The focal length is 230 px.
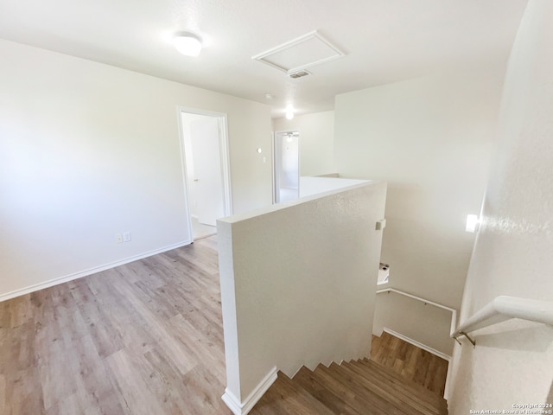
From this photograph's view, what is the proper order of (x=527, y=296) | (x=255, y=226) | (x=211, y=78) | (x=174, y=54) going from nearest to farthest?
1. (x=527, y=296)
2. (x=255, y=226)
3. (x=174, y=54)
4. (x=211, y=78)

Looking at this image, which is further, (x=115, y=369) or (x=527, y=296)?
(x=115, y=369)

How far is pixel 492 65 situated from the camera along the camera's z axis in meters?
2.60

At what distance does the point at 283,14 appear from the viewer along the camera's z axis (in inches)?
66.8

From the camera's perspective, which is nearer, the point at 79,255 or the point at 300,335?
the point at 300,335

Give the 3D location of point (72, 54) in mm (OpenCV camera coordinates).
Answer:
(-2090, -1560, 2359)

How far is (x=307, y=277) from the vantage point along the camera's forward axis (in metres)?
1.55

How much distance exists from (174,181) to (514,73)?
3.71 meters

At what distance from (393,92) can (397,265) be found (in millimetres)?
2554

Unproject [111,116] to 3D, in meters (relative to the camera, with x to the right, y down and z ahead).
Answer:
(-1.93, -1.07, 2.71)

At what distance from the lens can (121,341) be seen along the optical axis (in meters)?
1.75

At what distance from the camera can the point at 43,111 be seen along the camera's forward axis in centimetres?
229

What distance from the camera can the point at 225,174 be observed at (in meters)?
4.06

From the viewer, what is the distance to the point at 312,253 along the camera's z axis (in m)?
1.56

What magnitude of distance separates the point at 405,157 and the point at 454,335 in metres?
2.54

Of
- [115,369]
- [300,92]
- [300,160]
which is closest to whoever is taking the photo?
[115,369]

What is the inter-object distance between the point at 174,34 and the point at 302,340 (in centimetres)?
265

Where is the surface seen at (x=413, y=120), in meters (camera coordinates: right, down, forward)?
(1.90, -1.20, 3.19)

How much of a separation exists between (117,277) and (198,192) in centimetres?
242

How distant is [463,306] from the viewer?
254 cm

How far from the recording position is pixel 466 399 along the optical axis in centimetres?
115

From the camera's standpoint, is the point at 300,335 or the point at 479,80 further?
the point at 479,80

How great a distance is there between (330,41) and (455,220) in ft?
8.65
